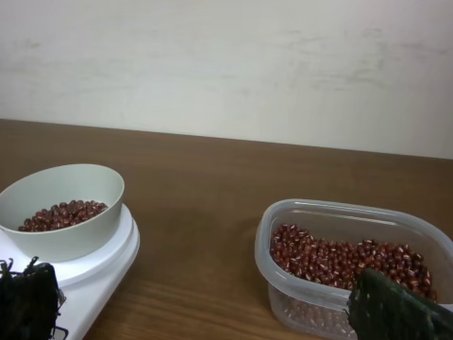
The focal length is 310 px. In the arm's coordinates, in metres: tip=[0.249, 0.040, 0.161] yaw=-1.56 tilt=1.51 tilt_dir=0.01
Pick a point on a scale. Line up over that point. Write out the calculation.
Scale: pixel (91, 274)
Spot straight below the gripper: below the image
Gap right in the image ≈ -0.110 m
Gap up in the image ≈ 0.132 m
Image right, in the arm's axes = (cos(yaw), sin(yaw)) = (cos(-1.56), sin(-1.56)) = (0.011, -1.000)
Image up, in the arm's axes = (-sin(yaw), cos(yaw)) = (1.000, 0.011)
Move = gap right * image right + gap up * image up = -0.110 * (0.011, -1.000) + 0.132 * (1.000, 0.011) = (0.131, 0.111) m
Goal = tip + move = (0.249, 0.040) + (0.131, 0.111) = (0.380, 0.151) m
Distance to move = sqrt(0.131^2 + 0.111^2) = 0.172 m
Lined up to begin with (within 0.02 m)? 0.172 >= 0.02, so no
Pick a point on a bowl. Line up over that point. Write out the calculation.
Bowl: pixel (86, 182)
Spot straight below the gripper: below the image
Gap right in the image ≈ -0.143 m
Gap up in the image ≈ 0.234 m
Image right, in the arm's axes = (cos(yaw), sin(yaw)) = (cos(-1.56), sin(-1.56)) = (0.011, -1.000)
Image up, in the arm's axes = (-sin(yaw), cos(yaw)) = (1.000, 0.011)
Move = gap right * image right + gap up * image up = -0.143 * (0.011, -1.000) + 0.234 * (1.000, 0.011) = (0.232, 0.146) m
Goal = tip + move = (0.249, 0.040) + (0.232, 0.146) = (0.481, 0.186) m
Distance to move = sqrt(0.232^2 + 0.146^2) = 0.274 m
Lined up to begin with (within 0.02 m)? 0.274 >= 0.02, so no
